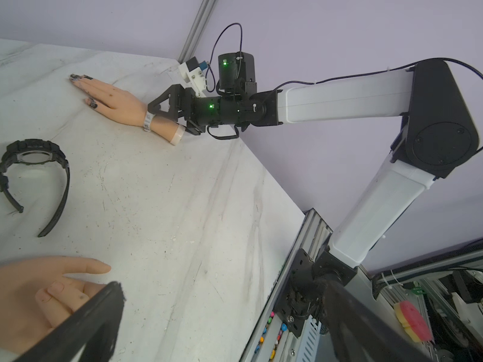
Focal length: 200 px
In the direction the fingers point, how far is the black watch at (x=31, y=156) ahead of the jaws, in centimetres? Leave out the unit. 23.3
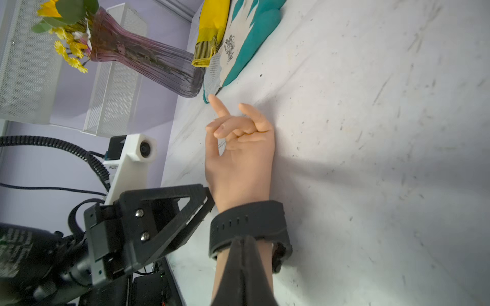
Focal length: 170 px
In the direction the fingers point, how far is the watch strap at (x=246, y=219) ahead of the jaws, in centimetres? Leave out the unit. 3.6
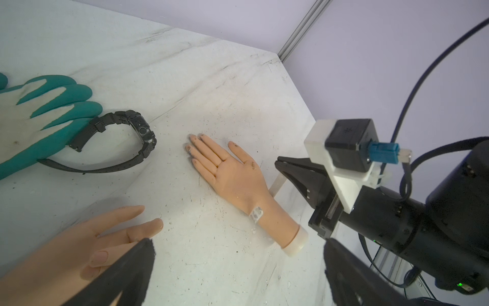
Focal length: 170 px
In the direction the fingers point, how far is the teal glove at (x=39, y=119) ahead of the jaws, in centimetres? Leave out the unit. 13.9
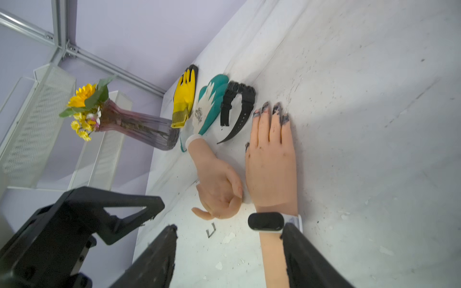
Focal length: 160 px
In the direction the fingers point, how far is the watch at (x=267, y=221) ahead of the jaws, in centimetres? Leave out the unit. 6.2
